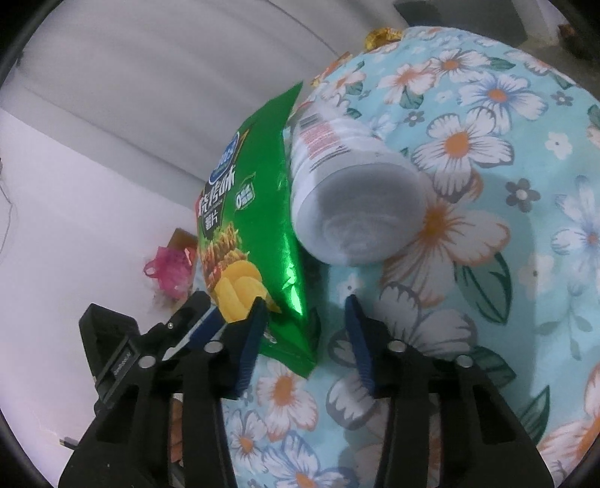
> Depth check: which is nearer the camera, the spot at (326, 335) or the spot at (143, 270)?
a: the spot at (326, 335)
b: the spot at (143, 270)
a
> What is the true 3D distance from the spot at (143, 270) to the spot at (215, 243)?
a: 66.1 centimeters
b: 125.8 centimeters
b
> Tell me the distance from the viewpoint to the spot at (245, 80).
a: 25.6 centimeters
b: 79.3 centimeters
c: 37.3 centimeters
d: 54.4 centimeters
b
> Depth of the spot at (436, 242) from the viewer?
a: 16.4 centimeters
b: 5.5 centimeters
c: 7.9 centimeters
d: 11.4 centimeters
d
